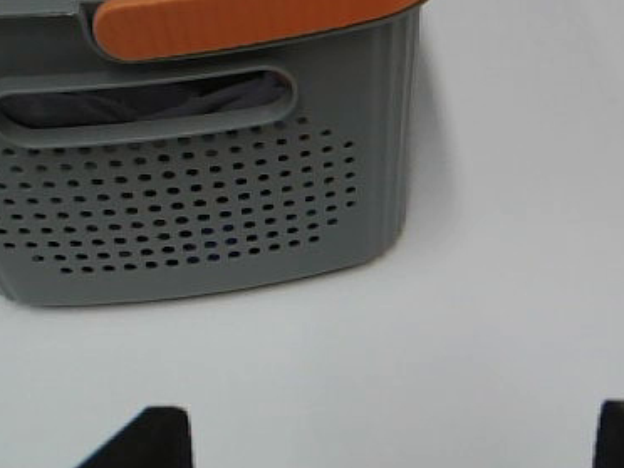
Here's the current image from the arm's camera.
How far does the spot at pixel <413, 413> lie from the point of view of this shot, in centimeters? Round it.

40 centimeters

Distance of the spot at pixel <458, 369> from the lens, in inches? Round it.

16 inches

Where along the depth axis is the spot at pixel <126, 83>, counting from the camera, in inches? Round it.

13 inches

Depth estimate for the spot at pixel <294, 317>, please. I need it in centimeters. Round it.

44 centimeters

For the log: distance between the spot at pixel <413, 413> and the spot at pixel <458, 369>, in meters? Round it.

0.03 meters

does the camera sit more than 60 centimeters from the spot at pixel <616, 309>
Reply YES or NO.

NO

